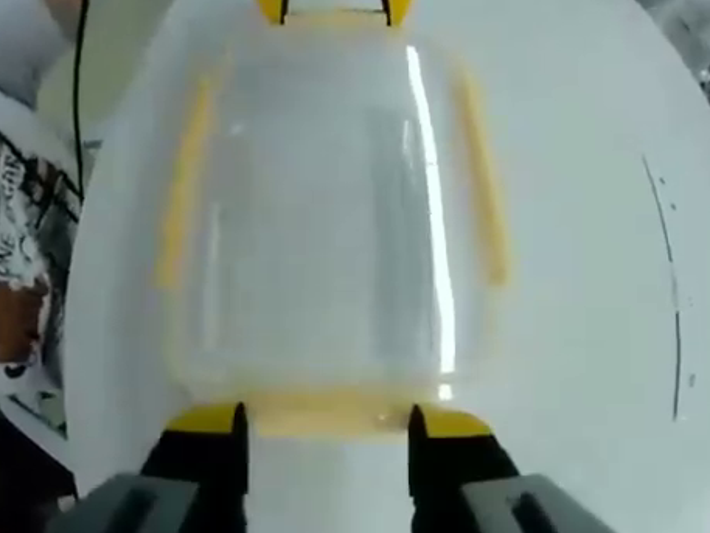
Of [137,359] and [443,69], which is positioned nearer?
[137,359]

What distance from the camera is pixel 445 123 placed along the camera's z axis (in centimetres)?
23.0

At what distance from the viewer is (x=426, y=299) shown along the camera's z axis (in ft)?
0.65

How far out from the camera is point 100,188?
20.2 cm

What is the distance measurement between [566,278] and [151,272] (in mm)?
297

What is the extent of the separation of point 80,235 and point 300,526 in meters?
0.27

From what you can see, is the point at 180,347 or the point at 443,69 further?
the point at 443,69

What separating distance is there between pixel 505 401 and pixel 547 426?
0.152ft

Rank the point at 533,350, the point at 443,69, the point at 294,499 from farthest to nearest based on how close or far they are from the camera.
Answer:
1. the point at 443,69
2. the point at 533,350
3. the point at 294,499

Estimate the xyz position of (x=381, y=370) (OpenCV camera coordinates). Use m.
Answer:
(0.016, 0.062, 0.187)

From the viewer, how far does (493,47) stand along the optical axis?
0.863 ft

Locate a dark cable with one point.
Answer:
[81,31]

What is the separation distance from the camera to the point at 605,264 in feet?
0.70

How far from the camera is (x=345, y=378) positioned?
0.18 metres

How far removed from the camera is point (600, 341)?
0.20m

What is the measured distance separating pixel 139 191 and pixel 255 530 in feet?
0.84

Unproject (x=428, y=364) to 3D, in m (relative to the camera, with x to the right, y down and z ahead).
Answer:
(0.045, 0.059, 0.189)

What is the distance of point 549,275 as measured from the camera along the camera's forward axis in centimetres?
20.8

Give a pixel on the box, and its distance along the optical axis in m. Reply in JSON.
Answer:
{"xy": [319, 204], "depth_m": 0.208}
